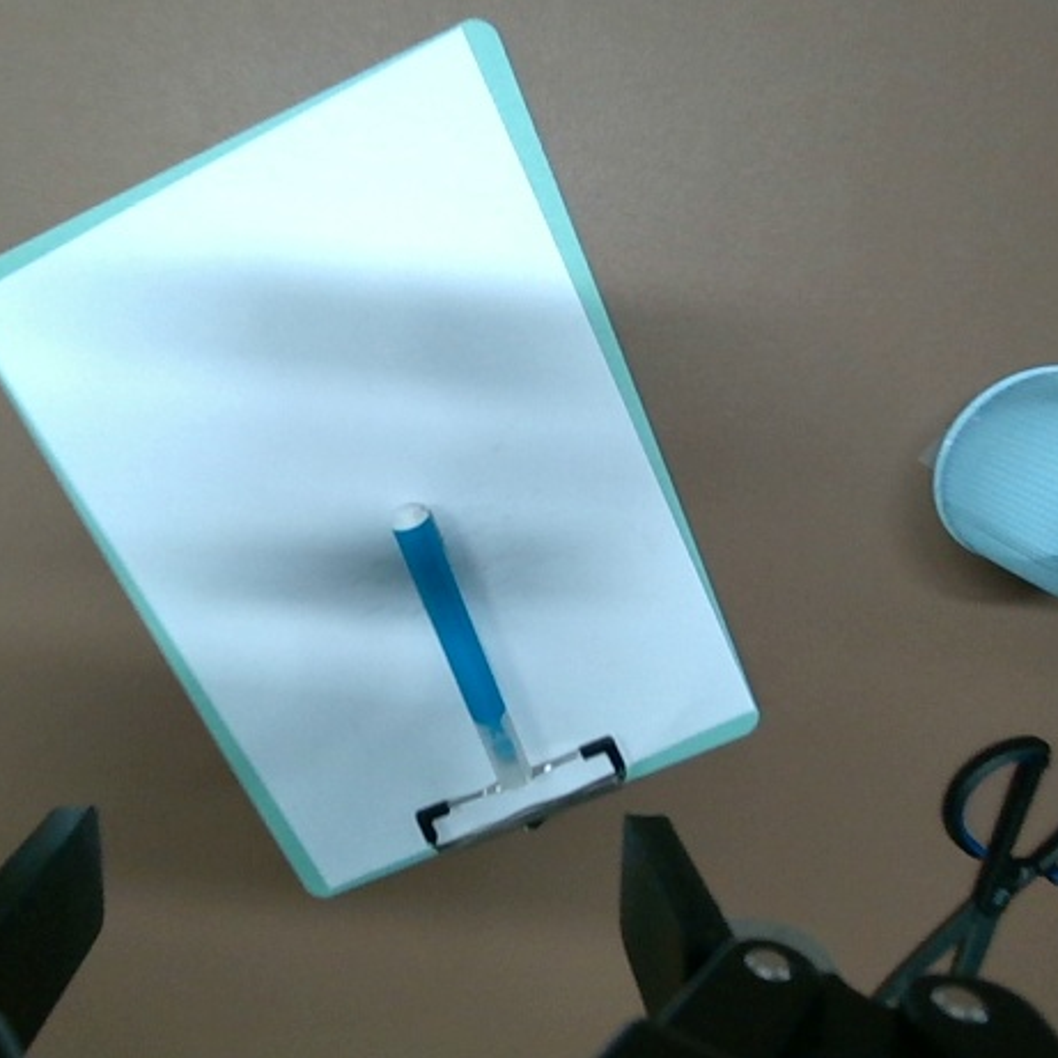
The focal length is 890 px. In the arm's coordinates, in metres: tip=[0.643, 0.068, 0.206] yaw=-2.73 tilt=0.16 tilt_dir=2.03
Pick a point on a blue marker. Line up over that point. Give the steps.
Blue marker: at (414, 526)
Spot straight below the gripper: (391, 531)
Error right in the image ≈ 0.009 m
Error up in the image ≈ 0.003 m
Image right, in the arm's axes = (cos(yaw), sin(yaw)) = (cos(-2.73), sin(-2.73)) = (-0.916, -0.400)
Image up, in the arm's axes = (-sin(yaw), cos(yaw)) = (0.400, -0.916)
Move = error right × image right + error up × image up = 0.009 × (-0.916, -0.400) + 0.003 × (0.400, -0.916) = (-0.007, -0.006) m
Target = tip + move = (0.643, 0.068) + (-0.007, -0.006) = (0.636, 0.062) m
Length of the move = √((-0.007)² + (-0.006)²) = 0.009 m
Already lined up (within 0.02 m)? 0.009 < 0.02, so yes
